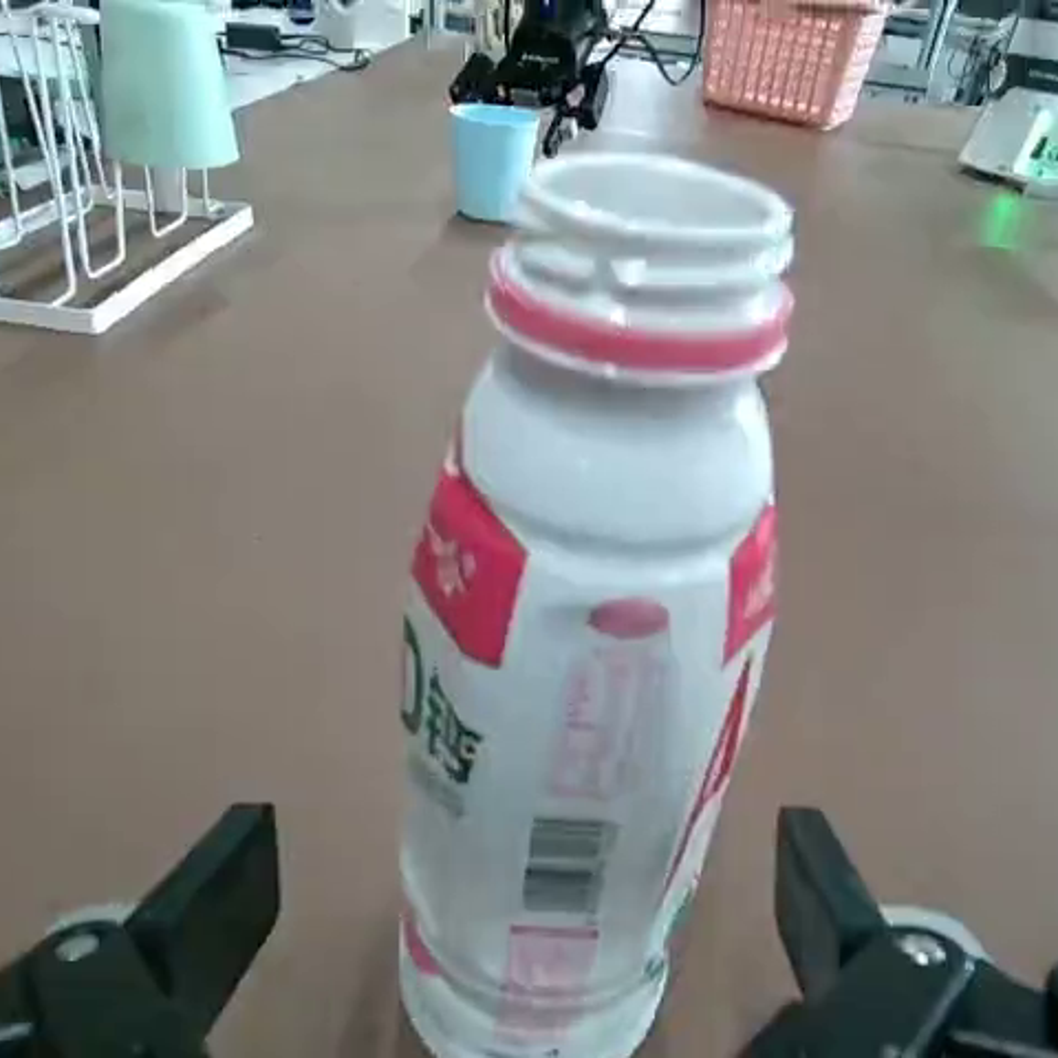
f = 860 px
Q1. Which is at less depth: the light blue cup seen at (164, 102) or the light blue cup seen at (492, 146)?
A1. the light blue cup seen at (164, 102)

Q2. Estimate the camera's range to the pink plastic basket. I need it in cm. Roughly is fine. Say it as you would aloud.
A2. one hundred thirty-one centimetres

